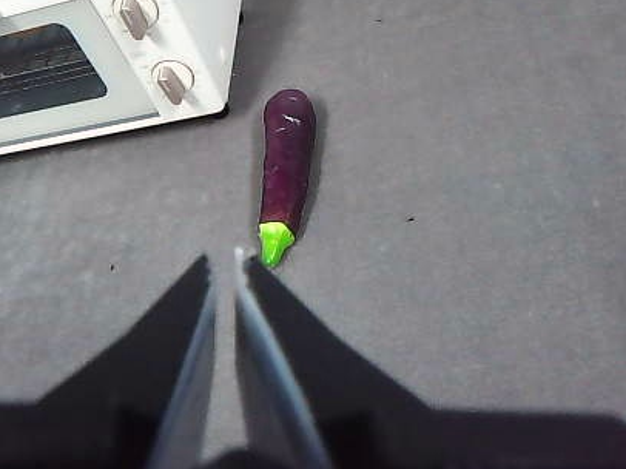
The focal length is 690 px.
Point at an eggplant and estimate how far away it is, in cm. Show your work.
Pixel: (287, 155)
Edge pixels: (263, 177), (309, 180)
Size in the image = sqrt((309 - 263)^2 + (180 - 177)^2) = 46 px
Physical size: about 3.7 cm
Distance = focal length * physical size / size in the image = 690 * 3.7 / 46 = 55.5 cm
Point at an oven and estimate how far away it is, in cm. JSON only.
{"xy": [20, 30], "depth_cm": 57.8}
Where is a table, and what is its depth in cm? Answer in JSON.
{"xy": [528, 77], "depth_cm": 56.8}
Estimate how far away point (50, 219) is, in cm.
64.5
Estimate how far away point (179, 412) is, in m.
0.085
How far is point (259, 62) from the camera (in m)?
0.701
